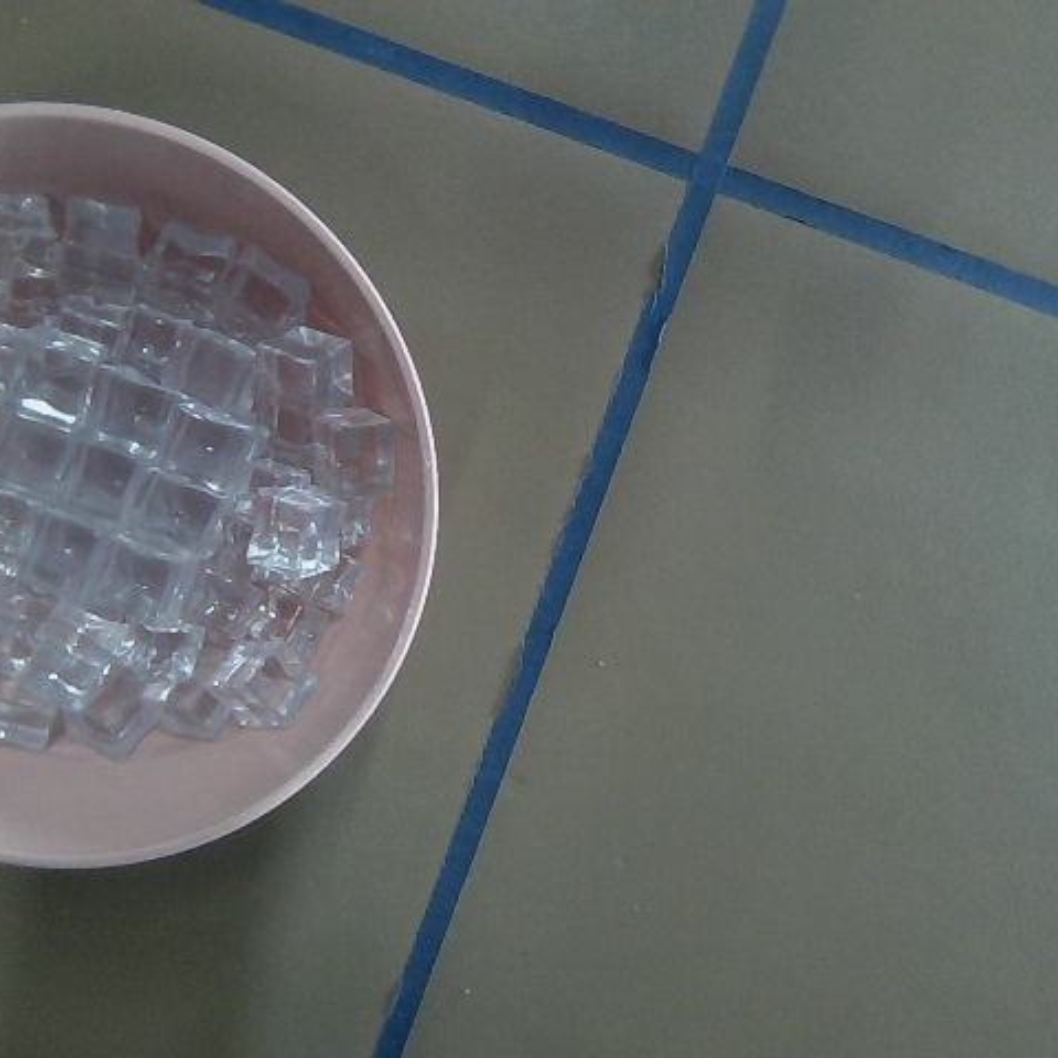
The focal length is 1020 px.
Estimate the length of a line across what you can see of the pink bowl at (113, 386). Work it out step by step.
Real span: about 20.0 cm
Endpoints: (113, 111), (113, 862)
Span in the image = 862 - 111 = 751 px
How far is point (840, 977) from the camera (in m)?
0.383
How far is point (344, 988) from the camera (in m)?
0.381
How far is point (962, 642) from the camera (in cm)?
37.2
